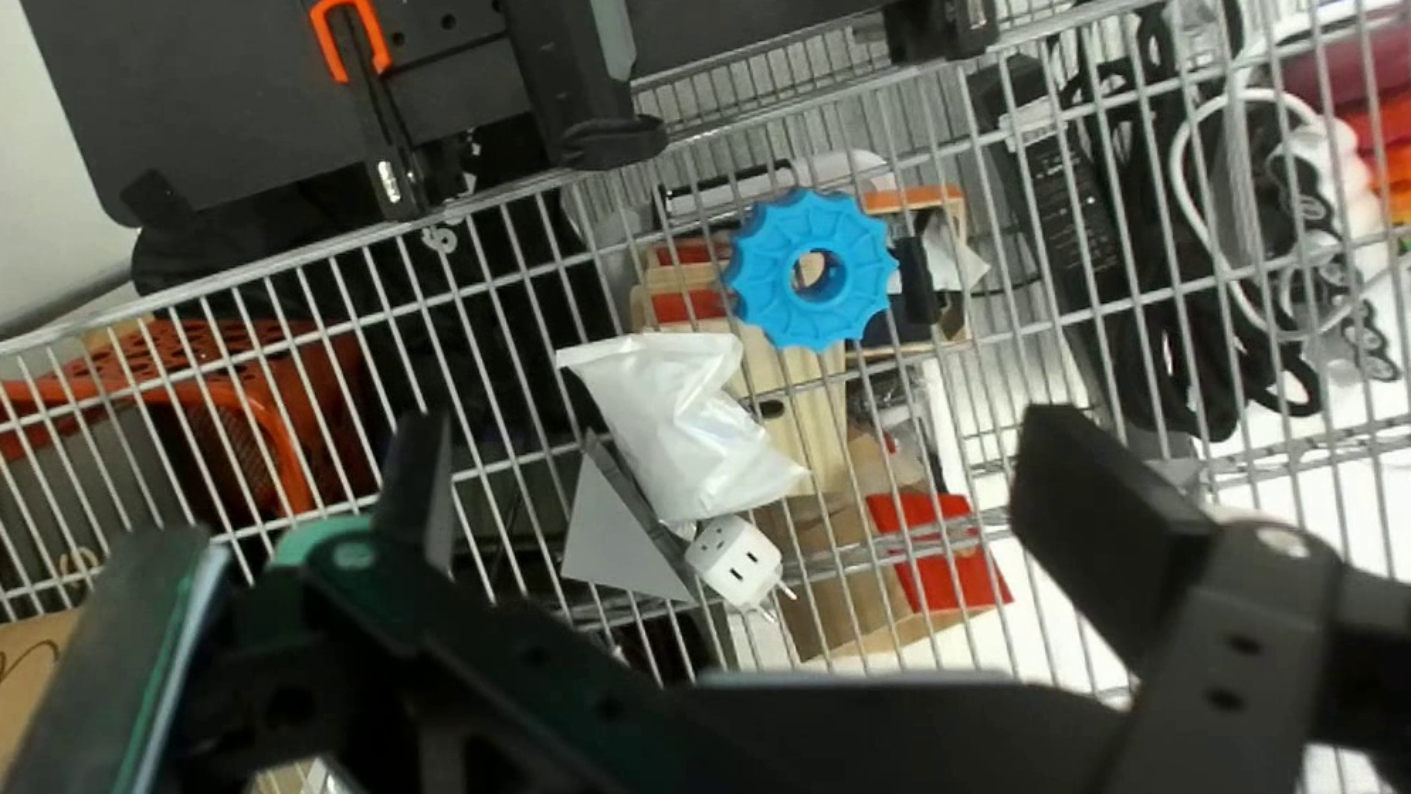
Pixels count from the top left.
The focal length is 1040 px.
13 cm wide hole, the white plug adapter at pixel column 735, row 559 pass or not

yep

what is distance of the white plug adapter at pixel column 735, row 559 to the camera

592 mm

